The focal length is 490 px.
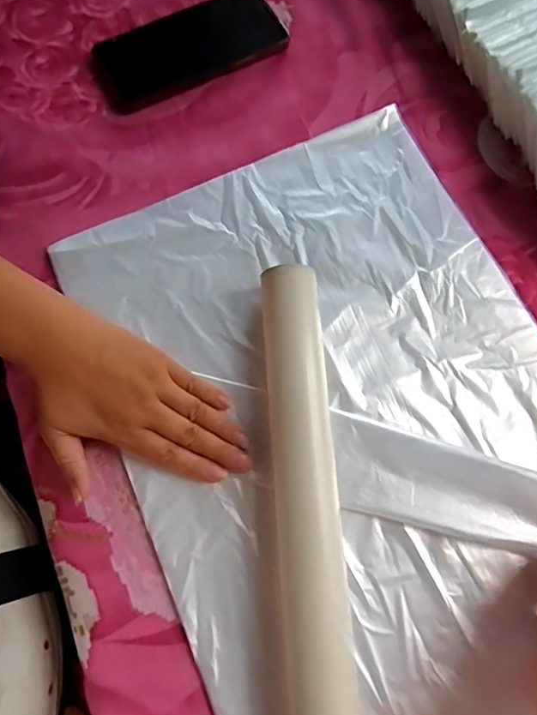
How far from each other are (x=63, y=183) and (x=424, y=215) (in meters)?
0.290

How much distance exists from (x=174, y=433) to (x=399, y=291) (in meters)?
0.193

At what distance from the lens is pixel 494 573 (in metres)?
0.336

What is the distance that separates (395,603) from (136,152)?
383 mm

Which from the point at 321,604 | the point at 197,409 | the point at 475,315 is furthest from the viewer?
the point at 475,315

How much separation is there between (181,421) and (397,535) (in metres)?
0.159

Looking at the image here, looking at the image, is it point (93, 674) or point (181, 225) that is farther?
point (181, 225)

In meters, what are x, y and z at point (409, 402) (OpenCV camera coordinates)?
(0.098, 0.030, 0.355)

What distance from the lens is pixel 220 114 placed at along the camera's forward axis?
407mm

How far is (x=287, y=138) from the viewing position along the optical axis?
40.6 cm

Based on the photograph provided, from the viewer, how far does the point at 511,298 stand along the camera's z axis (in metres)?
0.375

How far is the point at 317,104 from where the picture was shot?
41.1 centimetres

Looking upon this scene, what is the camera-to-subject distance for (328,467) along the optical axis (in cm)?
31.6

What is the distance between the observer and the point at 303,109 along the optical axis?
41.0 centimetres

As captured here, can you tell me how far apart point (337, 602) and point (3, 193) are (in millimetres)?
383

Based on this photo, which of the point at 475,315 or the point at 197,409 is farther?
the point at 475,315

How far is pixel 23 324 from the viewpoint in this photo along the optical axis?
0.981 ft

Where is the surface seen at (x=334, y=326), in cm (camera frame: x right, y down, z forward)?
(4.8, -2.4, 36.4)

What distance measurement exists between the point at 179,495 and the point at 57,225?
22.6cm

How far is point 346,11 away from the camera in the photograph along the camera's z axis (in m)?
0.430

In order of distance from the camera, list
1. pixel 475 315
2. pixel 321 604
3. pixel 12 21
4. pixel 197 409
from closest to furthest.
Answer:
1. pixel 321 604
2. pixel 197 409
3. pixel 475 315
4. pixel 12 21

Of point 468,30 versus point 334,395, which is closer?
point 334,395

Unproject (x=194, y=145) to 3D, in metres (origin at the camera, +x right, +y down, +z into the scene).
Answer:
(-0.063, -0.179, 0.400)
